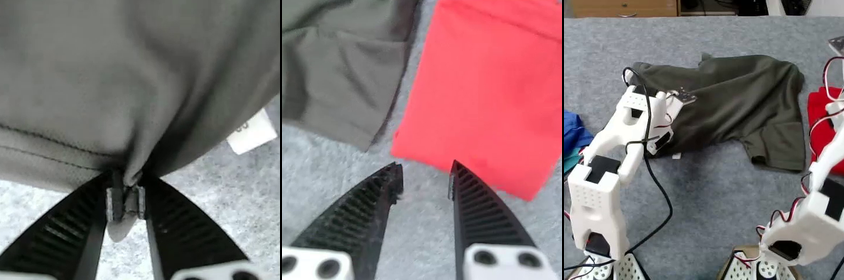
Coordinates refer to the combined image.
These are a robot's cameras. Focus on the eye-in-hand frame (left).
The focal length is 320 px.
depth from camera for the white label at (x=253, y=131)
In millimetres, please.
Around 113 mm.
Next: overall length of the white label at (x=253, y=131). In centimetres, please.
Around 1.6 cm.
